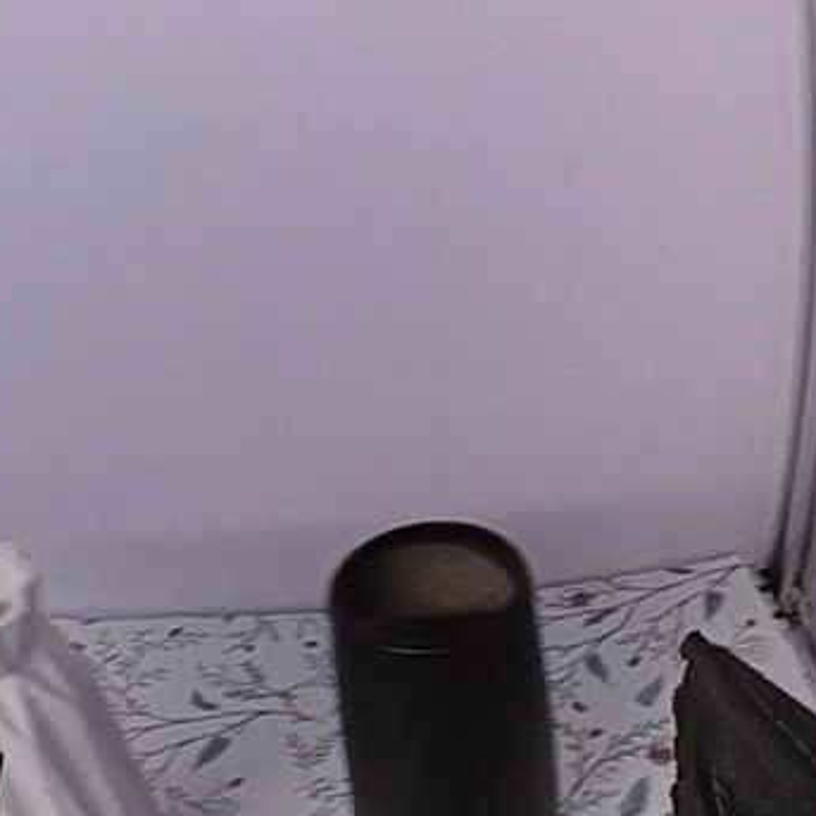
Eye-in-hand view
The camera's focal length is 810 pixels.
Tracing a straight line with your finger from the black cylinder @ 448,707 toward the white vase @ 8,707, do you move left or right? Left.
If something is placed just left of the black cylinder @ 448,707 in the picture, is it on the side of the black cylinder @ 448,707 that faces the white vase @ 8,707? Yes.
